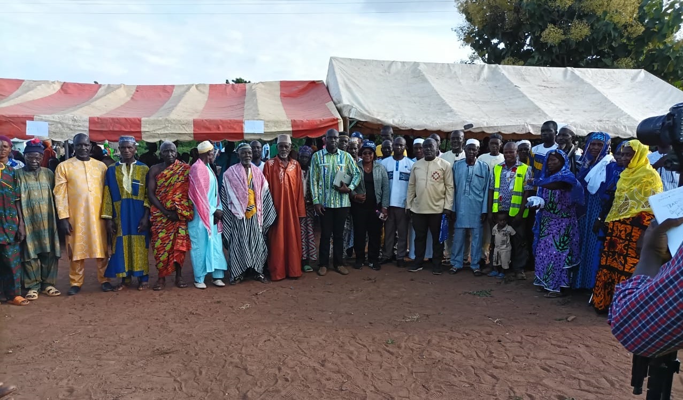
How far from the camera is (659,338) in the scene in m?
1.34

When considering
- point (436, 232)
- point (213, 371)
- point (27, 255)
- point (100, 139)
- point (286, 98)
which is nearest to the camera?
point (213, 371)

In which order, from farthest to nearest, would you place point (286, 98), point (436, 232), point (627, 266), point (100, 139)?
point (286, 98) → point (100, 139) → point (436, 232) → point (627, 266)

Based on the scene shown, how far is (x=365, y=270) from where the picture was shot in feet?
21.5

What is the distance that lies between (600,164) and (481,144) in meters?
5.89

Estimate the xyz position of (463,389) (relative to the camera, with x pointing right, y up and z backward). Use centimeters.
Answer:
(88, -137, -322)

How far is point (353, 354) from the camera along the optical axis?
3.82 m

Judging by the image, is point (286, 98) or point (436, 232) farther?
point (286, 98)

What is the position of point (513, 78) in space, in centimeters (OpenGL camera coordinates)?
(429, 303, -1114)

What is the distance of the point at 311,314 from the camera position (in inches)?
189

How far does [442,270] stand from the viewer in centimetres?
660

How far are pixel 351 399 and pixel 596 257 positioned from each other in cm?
358

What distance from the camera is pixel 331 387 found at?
10.7ft

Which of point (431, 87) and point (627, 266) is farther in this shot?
point (431, 87)

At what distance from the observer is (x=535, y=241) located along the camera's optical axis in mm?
5691

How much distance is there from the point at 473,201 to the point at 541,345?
8.40 feet

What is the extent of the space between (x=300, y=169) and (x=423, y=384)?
12.0 feet

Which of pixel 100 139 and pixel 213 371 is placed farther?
pixel 100 139

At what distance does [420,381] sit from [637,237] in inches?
108

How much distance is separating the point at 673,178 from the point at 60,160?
12.3 m

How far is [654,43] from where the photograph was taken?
15219mm

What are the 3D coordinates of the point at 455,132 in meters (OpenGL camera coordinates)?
(1.79, 1.06, -6.97)

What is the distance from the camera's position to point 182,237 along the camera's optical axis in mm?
5598
